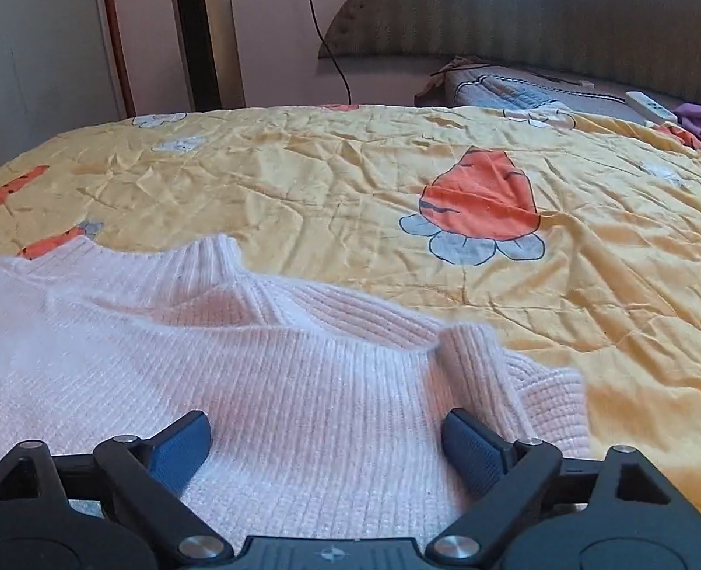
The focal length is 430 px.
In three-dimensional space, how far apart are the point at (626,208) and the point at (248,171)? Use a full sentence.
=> The distance of the point at (626,208) from the point at (248,171) is about 33.2 centimetres.
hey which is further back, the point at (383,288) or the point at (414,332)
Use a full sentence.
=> As for the point at (383,288) and the point at (414,332), the farther away is the point at (383,288).
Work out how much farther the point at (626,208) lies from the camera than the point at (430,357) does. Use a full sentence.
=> From the camera, the point at (626,208) is more distant than the point at (430,357) by 15.3 centimetres.
